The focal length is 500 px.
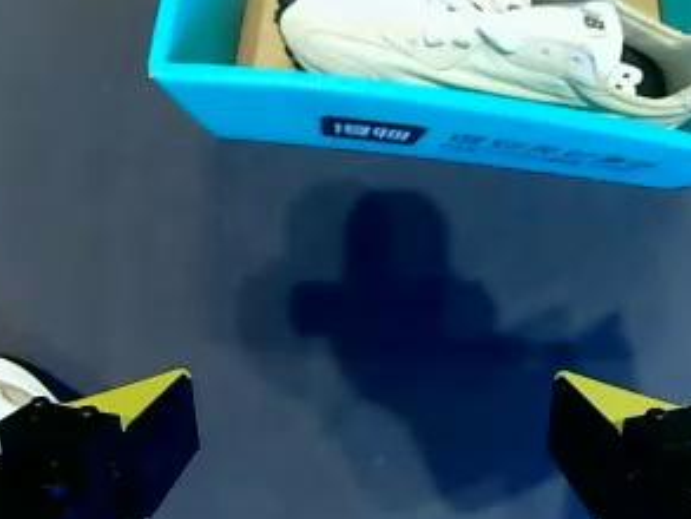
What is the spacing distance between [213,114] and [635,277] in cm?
33.7

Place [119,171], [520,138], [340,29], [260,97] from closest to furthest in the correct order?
[260,97]
[520,138]
[340,29]
[119,171]

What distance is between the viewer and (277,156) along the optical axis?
1.109 feet

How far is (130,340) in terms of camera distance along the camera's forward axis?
341 millimetres

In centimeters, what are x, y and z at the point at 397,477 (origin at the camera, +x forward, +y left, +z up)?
(35.5, -3.7, -16.9)

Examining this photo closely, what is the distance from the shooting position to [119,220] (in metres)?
0.336

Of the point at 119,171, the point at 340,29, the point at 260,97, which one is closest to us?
the point at 260,97

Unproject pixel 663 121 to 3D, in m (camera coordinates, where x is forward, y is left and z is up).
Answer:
(0.259, -0.202, 0.083)

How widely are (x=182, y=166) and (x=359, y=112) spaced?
0.164 m

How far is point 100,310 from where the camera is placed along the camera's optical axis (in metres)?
0.339

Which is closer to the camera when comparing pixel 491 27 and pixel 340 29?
pixel 491 27

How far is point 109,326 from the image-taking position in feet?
1.116

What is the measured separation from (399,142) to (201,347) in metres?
0.198

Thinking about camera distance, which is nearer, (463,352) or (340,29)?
(340,29)

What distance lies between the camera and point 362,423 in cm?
35.1

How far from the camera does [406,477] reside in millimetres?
355

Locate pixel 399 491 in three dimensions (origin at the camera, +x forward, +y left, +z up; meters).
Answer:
(0.356, -0.039, -0.182)

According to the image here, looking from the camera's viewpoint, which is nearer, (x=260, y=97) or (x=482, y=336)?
(x=260, y=97)

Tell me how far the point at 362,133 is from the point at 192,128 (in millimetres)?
133

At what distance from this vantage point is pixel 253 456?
1.147 feet

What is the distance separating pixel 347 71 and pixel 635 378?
333mm

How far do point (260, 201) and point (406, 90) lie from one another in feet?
0.545

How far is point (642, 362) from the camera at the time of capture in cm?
35.9
